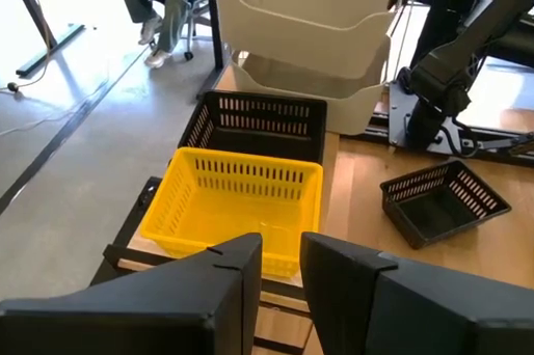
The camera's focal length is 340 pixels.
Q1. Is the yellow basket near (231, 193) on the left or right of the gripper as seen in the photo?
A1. Left.

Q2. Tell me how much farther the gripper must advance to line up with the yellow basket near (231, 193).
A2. 0.271 metres.

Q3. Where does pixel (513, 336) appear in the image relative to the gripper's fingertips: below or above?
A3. Below.

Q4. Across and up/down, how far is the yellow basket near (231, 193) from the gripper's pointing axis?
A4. 0.034 metres to the left; 0.082 metres down.

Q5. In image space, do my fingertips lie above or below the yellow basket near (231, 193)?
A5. Below.

